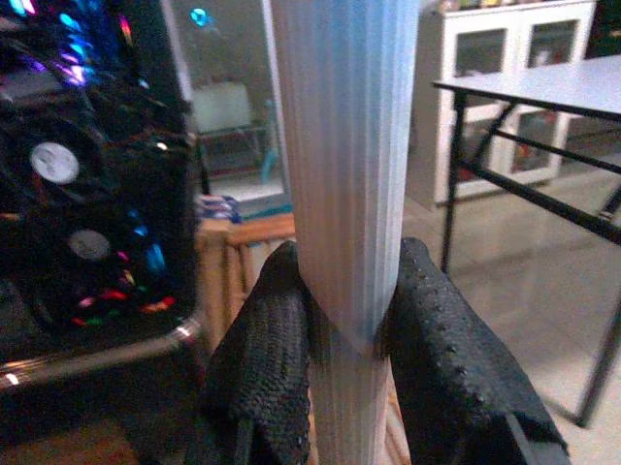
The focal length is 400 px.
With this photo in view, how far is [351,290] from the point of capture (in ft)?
0.239

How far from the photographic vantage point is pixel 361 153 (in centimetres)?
6.1

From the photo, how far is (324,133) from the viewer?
0.061m

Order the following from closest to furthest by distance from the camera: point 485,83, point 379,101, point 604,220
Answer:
point 379,101, point 604,220, point 485,83

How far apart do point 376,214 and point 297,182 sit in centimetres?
1.5

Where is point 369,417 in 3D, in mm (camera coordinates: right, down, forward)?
(15, 48, 100)

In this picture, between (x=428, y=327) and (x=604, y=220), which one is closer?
(x=428, y=327)

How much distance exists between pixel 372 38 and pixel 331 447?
10.4 centimetres

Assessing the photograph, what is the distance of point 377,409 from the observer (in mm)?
101

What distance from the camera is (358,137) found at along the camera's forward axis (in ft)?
0.197

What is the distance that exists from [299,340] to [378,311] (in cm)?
1.7

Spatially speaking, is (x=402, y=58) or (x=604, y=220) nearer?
(x=402, y=58)

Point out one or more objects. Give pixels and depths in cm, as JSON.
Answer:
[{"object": "pale blue ribbed broom handle", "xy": [343, 145], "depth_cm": 6.1}]

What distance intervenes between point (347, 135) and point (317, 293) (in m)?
0.034

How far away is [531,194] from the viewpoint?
937mm

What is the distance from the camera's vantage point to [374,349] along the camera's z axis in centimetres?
8.2

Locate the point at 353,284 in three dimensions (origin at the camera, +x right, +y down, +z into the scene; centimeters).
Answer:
(0.8, 1.0, 7.2)

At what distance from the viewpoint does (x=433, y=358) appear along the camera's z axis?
6.1cm
